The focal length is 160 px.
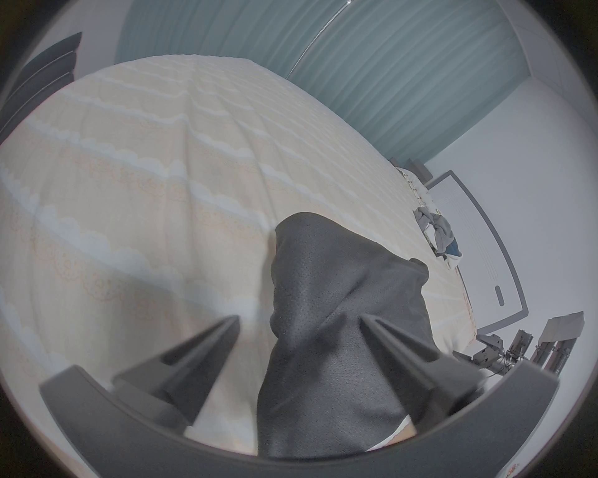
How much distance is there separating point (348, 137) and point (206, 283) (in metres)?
0.765

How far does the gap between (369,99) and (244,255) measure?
1.613m

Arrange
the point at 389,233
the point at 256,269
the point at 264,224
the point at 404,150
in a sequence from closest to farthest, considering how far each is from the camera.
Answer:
the point at 256,269
the point at 264,224
the point at 389,233
the point at 404,150

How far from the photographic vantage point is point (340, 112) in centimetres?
113.2

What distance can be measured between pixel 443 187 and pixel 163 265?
1.991 meters

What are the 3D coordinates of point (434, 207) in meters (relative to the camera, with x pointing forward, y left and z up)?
(0.960, -1.016, 0.236)

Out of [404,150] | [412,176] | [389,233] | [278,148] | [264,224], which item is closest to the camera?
[264,224]

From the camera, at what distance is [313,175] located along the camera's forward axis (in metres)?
0.235

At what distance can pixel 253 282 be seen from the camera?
0.347 feet

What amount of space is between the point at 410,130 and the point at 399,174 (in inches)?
21.08

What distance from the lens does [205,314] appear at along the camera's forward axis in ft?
0.259

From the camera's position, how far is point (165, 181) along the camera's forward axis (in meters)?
0.101

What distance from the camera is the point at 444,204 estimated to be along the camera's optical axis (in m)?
1.182

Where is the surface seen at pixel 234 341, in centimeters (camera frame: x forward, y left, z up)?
(8.2, 3.8, -6.0)

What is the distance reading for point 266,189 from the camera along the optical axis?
0.161 m

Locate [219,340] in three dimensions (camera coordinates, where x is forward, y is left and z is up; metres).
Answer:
(0.070, 0.040, -0.052)

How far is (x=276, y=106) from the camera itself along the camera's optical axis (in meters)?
0.322

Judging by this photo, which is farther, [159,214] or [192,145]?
[192,145]

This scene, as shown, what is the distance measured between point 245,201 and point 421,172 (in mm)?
2014

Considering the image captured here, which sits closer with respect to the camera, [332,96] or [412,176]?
[332,96]

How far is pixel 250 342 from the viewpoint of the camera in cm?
8.4

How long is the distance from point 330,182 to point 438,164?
1.971 meters

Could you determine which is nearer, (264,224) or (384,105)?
(264,224)
